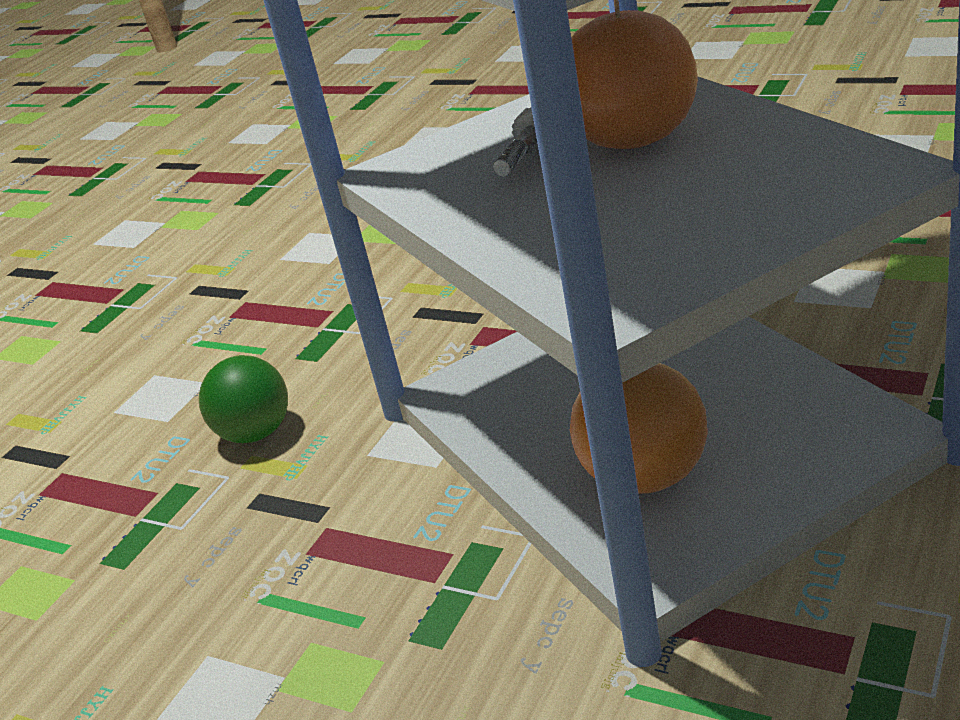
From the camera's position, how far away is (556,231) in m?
0.426

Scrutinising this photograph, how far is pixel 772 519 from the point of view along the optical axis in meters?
0.590

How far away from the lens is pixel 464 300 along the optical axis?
860 millimetres

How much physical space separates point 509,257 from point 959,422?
0.837ft

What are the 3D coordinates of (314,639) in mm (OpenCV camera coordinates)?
(-86, 145, 604)

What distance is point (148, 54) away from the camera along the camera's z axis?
60.74 inches

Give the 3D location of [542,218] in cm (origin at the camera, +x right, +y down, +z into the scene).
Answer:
(3.1, -6.9, 57.1)

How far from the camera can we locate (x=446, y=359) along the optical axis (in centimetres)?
79.9

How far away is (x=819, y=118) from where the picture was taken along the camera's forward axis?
606 mm

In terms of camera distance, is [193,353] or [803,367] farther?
[193,353]

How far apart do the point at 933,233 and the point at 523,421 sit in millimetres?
338

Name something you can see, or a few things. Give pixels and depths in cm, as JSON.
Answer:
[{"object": "ball", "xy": [243, 399], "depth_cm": 72.5}]

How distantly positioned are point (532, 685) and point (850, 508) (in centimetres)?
18.7

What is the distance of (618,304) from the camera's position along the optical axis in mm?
494

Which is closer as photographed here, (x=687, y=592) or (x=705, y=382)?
(x=687, y=592)

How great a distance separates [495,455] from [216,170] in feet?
1.994

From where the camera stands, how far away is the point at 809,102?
103.3 centimetres

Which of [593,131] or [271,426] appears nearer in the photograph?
[593,131]
